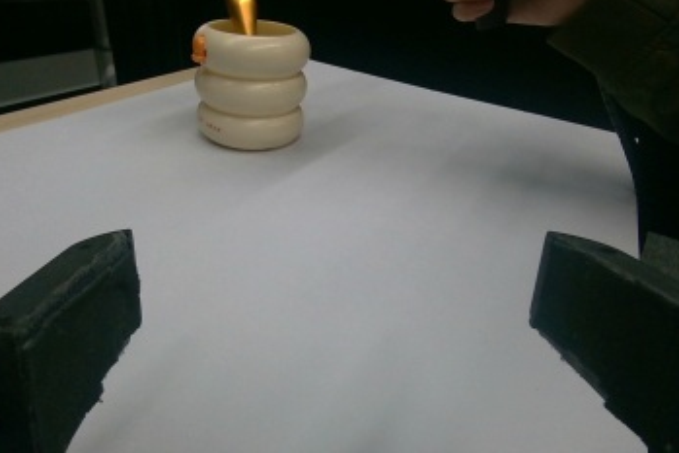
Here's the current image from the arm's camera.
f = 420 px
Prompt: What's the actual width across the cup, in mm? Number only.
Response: 98

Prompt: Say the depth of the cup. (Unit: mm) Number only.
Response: 350

